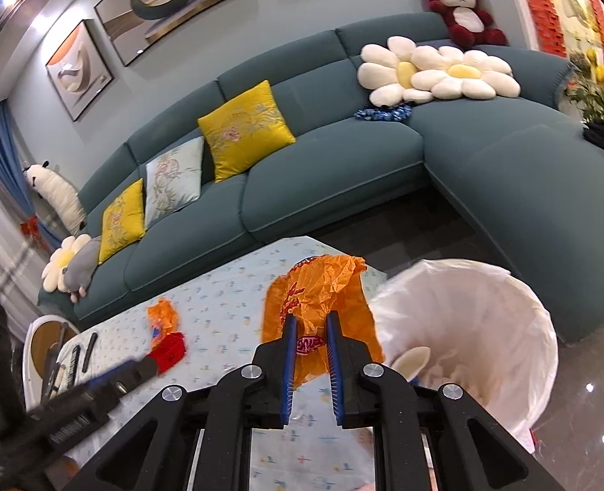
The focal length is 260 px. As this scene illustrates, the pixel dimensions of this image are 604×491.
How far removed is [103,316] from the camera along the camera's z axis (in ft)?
3.582

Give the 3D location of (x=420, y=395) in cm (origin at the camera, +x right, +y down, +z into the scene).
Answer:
(3.6, 4.6, 6.4)

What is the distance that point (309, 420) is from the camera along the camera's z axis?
0.254 metres

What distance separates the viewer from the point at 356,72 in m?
1.108

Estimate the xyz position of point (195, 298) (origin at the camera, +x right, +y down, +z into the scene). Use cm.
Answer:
(-23.3, 11.4, 52.4)

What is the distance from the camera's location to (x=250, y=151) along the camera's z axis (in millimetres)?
1105

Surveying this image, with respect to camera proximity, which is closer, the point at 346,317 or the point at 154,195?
the point at 346,317

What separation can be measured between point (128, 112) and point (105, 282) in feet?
3.550

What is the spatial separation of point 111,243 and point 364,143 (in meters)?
1.405

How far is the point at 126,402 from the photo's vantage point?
1.229 feet

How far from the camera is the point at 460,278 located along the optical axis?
0.985 ft

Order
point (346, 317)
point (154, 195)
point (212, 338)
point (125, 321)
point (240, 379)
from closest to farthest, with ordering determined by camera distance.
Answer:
point (240, 379) < point (346, 317) < point (212, 338) < point (125, 321) < point (154, 195)

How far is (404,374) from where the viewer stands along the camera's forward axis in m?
0.354

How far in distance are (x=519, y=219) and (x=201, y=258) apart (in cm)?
99.9

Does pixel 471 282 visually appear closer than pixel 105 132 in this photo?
Yes

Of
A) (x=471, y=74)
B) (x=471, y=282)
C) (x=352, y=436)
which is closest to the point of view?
(x=352, y=436)

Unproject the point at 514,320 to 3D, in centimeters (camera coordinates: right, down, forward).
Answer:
(27.7, 9.5, 24.3)

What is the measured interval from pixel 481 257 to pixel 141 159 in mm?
1849

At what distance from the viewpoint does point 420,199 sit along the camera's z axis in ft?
3.604

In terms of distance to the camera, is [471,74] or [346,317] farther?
[471,74]

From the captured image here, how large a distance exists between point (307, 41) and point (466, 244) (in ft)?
4.153

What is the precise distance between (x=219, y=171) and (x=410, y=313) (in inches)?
43.11

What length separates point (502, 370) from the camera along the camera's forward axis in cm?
25.6
